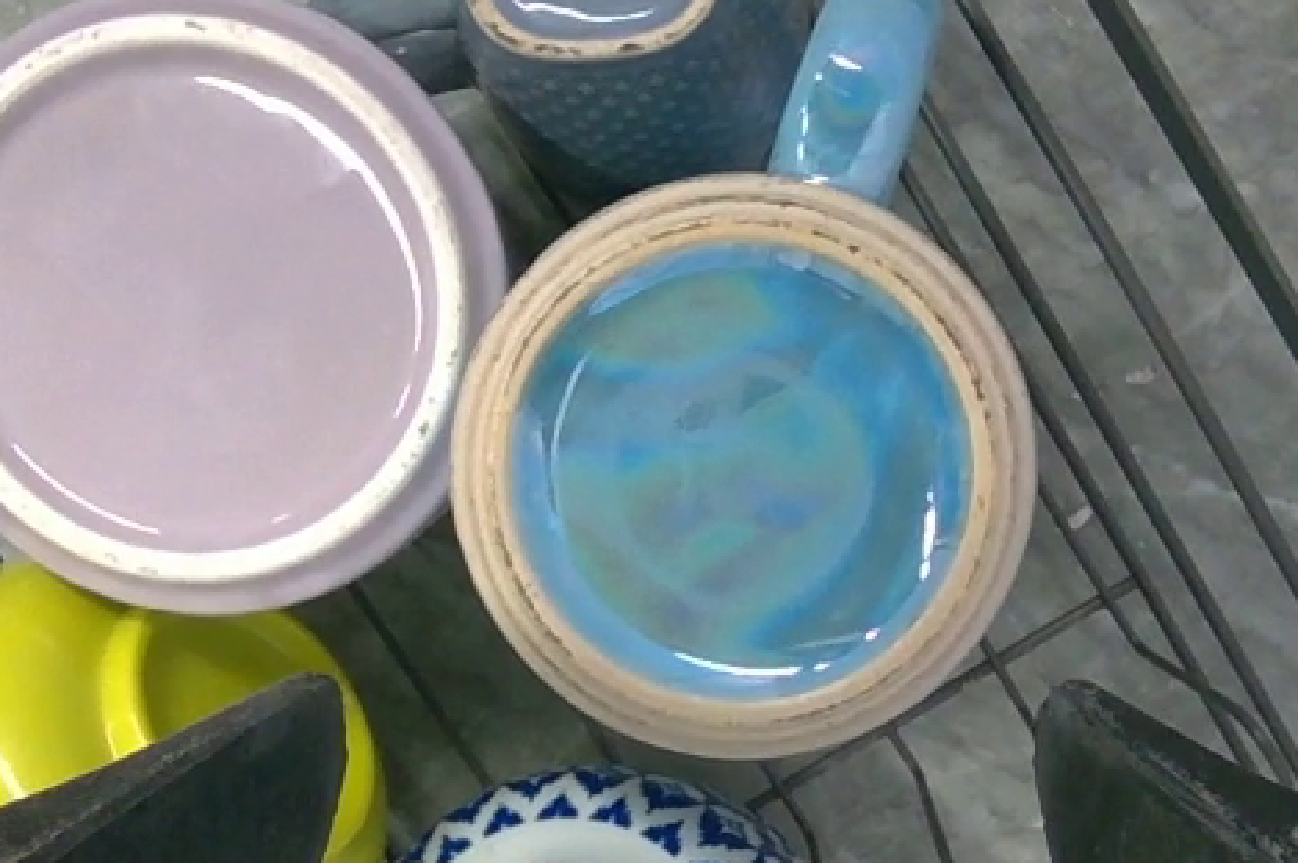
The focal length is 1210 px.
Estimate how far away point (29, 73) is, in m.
0.187
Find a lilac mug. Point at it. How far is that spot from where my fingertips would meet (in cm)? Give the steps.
Where the fingertips would meet: at (686, 707), depth ≈ 14.9 cm
Lilac mug: at (195, 286), depth ≈ 19.4 cm
Ahead = object depth - fingertip depth = 19.4 - 14.9 = 4.5 cm
Right of the fingertips ≈ -8.2 cm
Down from the fingertips ≈ -6.2 cm
Straight-line distance = √(ahead² + right² + down²) = √(4.5² + (-8.2)² + (-6.2)²) = 11.2 cm
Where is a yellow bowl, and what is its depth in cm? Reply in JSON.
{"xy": [6, 679], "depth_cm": 19.6}
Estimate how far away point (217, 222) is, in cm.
19.3
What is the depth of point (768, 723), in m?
0.173
